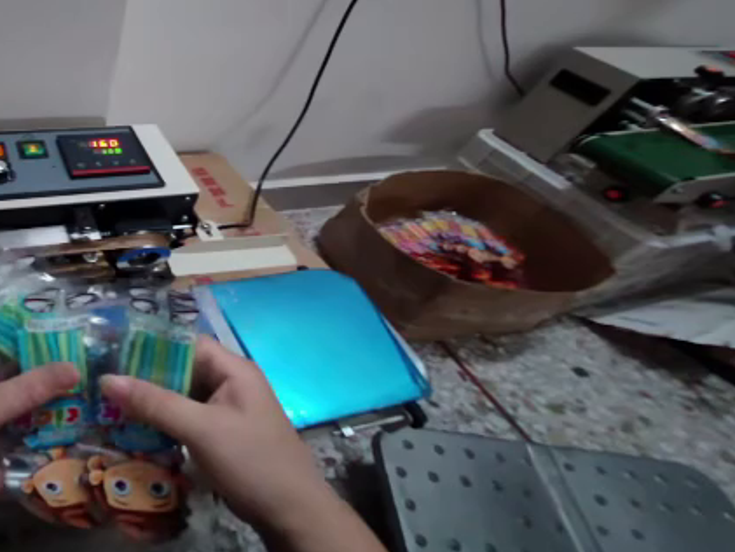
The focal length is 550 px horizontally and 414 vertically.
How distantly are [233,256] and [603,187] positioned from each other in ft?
2.97

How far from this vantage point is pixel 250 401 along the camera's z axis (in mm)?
294

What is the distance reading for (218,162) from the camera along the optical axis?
0.92 meters

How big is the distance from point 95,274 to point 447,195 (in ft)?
3.10

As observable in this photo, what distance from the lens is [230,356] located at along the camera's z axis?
305 millimetres

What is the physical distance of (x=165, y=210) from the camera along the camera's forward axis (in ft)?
1.55

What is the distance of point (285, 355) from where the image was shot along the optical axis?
1.611ft

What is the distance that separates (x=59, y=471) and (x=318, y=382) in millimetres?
233

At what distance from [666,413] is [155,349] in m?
1.20

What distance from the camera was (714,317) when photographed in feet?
4.62

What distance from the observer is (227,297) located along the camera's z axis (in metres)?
0.50

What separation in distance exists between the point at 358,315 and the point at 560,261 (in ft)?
2.45

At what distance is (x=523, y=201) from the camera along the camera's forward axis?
1262 millimetres

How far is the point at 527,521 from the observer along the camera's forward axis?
89.2 centimetres

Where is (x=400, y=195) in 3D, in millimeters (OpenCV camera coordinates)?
(73, -216, 1247)

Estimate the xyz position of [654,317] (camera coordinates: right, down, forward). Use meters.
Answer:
(0.497, 0.070, 1.419)

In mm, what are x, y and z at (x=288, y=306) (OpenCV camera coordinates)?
(-67, 37, 528)
